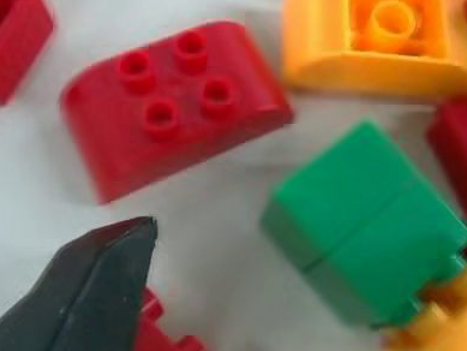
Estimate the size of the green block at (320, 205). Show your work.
Actual size ~ 3.8 cm
Edges: (275, 241), (396, 147)
Size in the image = sqrt((396 - 275)**2 + (241 - 147)**2) = 153 px
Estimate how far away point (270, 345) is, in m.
0.120
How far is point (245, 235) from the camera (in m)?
0.126
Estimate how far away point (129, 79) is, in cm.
11.3
